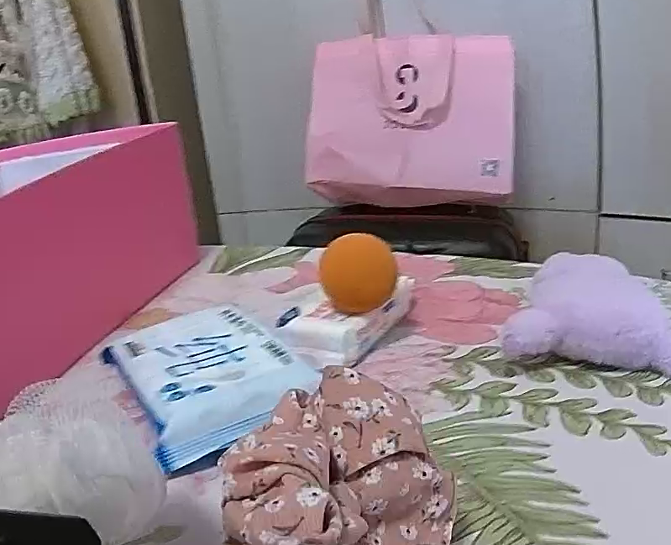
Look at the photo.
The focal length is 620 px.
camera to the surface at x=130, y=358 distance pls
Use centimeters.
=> ~29.8 centimetres.
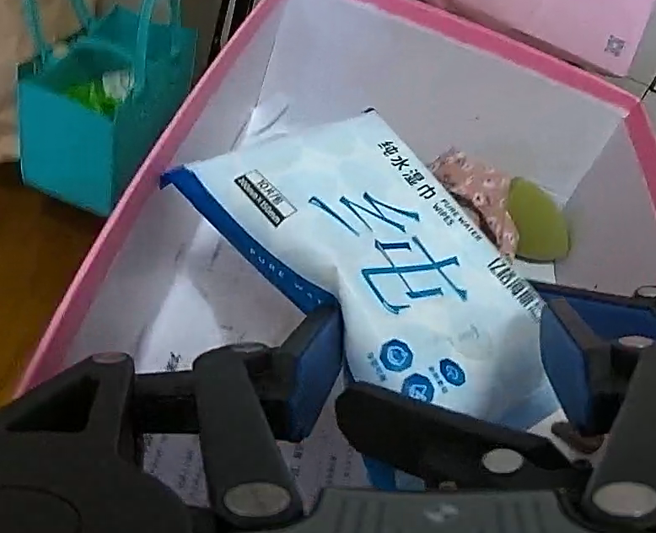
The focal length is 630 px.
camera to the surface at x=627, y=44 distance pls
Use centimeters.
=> ~76.0 centimetres.
